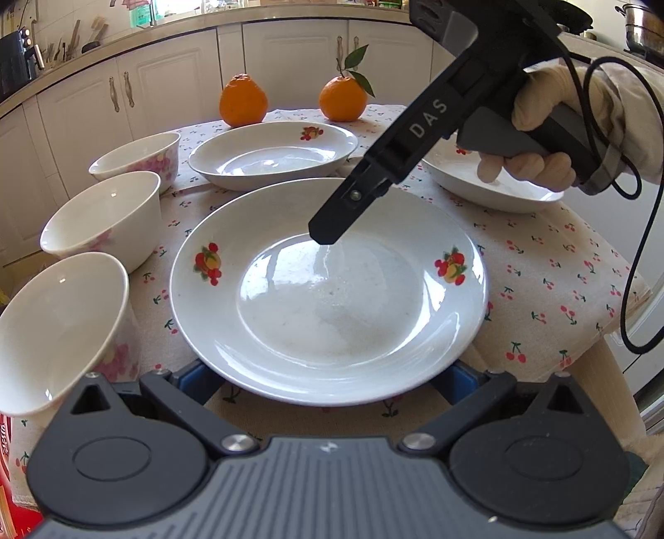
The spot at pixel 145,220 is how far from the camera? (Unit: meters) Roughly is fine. About 0.19 meters.
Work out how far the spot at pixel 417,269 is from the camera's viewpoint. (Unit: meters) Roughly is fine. The camera is 0.20 meters from the spot at pixel 417,269.
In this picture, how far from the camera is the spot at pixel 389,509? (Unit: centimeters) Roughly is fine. Approximately 4 centimeters.
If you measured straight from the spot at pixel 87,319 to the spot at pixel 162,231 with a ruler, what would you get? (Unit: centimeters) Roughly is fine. Best guess: 12 centimeters.
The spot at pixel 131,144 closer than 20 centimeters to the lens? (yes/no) No.
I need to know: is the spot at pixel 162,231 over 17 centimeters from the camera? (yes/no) Yes.
